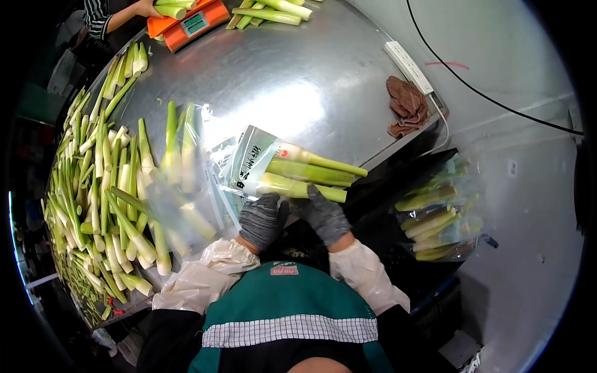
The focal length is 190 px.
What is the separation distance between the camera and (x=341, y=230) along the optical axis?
1.092 ft

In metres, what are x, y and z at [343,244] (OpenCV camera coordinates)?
(0.083, 0.105, 0.336)

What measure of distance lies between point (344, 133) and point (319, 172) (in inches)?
5.39

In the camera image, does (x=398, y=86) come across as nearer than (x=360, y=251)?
No

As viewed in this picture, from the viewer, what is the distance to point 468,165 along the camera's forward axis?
42.7cm

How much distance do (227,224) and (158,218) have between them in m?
0.189

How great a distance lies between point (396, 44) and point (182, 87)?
68.7cm

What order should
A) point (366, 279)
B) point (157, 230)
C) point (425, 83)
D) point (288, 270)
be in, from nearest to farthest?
point (288, 270)
point (366, 279)
point (157, 230)
point (425, 83)

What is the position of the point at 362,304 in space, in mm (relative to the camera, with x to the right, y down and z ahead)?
(96, 174, 234)

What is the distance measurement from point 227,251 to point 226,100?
0.377 m

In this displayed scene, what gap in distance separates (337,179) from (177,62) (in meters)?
0.642

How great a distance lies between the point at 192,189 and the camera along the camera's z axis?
0.420 metres

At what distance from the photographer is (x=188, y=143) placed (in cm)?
41.8

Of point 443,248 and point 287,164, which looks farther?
point 443,248

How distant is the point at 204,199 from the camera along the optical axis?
1.417 ft

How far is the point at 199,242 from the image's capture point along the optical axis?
0.418 metres

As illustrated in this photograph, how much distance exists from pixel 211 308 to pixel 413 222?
2.269ft

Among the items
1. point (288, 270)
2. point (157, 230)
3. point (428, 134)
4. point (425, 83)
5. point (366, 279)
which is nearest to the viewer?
point (288, 270)

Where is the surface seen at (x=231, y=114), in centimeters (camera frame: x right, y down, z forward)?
(-17.3, -19.0, 44.9)

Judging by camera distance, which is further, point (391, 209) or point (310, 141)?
point (391, 209)

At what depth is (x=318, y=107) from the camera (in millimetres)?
454

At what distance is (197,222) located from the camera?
414mm

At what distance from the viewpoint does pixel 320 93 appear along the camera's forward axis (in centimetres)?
45.1
